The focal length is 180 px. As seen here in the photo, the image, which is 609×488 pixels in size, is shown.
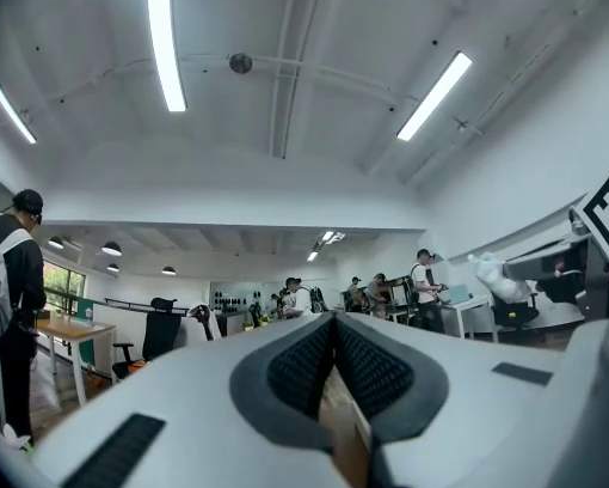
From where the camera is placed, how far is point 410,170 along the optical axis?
9.793 ft

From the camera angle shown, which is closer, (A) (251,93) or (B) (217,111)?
(A) (251,93)

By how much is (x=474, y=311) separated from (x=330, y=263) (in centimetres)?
436.2

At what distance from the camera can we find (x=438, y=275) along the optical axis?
2865 millimetres

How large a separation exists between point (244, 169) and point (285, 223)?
1.135 metres

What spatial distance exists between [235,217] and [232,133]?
1.410 meters

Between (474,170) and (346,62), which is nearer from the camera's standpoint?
(346,62)

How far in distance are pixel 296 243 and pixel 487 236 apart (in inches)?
194.73

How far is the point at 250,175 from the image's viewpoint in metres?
2.676

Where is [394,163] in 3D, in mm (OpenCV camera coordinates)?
(1687, -1528, 2918)

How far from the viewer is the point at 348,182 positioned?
9.697ft

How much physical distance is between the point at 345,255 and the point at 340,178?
12.758ft

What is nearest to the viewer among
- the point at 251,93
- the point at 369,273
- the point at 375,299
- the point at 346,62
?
the point at 346,62

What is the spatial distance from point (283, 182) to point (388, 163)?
2.009 meters

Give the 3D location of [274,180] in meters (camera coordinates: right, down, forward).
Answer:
(-0.494, -0.991, 2.721)

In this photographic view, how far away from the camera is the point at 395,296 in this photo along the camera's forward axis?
3.400 meters

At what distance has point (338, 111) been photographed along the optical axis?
6.952ft

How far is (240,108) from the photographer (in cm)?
211.2

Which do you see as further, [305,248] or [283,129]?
[305,248]

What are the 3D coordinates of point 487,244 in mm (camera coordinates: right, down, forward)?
(2766, 86, 1917)

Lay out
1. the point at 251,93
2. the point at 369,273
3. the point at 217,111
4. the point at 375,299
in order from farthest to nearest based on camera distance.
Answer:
the point at 369,273 > the point at 375,299 > the point at 217,111 > the point at 251,93

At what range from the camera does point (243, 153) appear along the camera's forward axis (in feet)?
9.064

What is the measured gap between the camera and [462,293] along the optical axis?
1.945 metres
